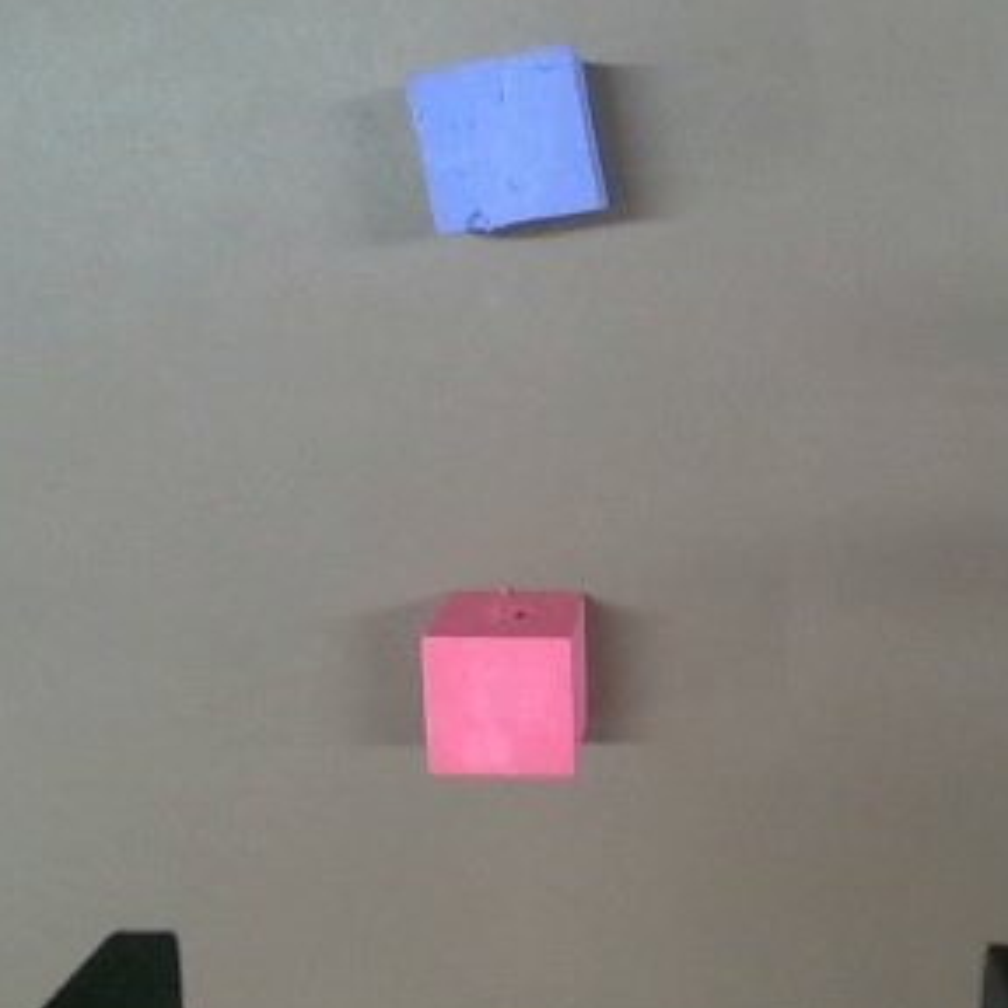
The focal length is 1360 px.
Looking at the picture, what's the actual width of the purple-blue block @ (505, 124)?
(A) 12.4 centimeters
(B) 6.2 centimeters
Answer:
(B)
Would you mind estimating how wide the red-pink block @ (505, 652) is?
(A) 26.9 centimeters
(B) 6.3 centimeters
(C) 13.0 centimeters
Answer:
(B)
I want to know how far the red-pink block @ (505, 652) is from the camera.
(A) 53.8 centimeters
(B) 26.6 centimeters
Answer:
(A)
